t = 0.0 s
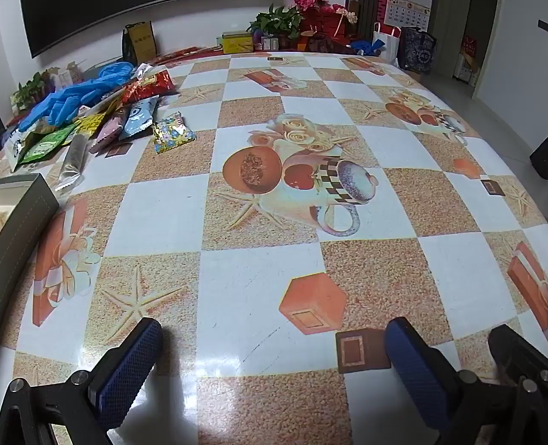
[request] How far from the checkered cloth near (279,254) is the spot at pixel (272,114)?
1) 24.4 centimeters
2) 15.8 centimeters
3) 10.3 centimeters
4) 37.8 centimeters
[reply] 2
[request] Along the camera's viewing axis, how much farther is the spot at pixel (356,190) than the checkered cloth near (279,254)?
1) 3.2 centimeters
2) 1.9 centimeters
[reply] 1
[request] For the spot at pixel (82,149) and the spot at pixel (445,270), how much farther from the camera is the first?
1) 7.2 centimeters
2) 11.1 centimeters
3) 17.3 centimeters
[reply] 1
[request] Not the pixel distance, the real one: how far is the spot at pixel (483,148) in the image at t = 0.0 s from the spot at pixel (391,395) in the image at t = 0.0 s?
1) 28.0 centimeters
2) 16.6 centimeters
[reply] 1
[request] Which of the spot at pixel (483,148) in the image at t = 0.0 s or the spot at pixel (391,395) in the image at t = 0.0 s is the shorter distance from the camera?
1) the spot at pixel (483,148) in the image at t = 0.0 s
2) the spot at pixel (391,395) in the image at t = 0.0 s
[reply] 2
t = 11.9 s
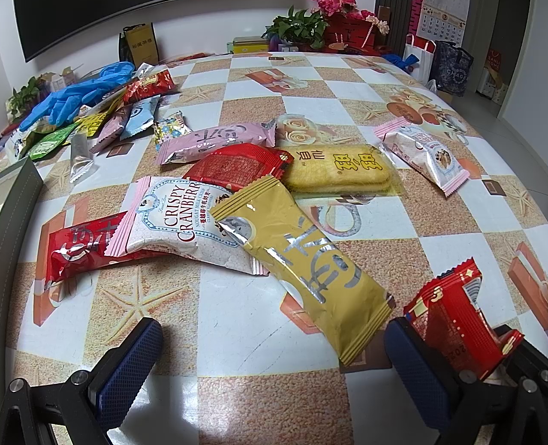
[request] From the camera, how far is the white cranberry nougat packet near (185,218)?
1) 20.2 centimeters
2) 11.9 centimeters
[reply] 2
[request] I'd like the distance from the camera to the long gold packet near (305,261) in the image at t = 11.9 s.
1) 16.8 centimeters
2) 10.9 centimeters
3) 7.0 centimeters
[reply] 2
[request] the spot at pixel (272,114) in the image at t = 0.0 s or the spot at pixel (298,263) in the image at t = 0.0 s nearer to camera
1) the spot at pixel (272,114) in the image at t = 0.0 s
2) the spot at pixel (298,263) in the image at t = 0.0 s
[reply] 2
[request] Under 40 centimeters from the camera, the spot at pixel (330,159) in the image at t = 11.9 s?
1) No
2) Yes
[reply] 2
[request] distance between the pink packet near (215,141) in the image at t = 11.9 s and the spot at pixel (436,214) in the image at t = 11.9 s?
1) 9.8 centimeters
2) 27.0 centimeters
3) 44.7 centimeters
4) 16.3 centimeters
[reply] 4
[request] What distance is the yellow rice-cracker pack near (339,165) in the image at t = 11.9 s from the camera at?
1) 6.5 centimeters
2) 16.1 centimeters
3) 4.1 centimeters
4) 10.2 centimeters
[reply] 2
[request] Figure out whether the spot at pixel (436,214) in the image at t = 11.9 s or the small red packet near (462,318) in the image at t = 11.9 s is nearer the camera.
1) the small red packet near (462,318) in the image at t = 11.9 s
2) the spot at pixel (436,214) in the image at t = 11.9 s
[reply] 1
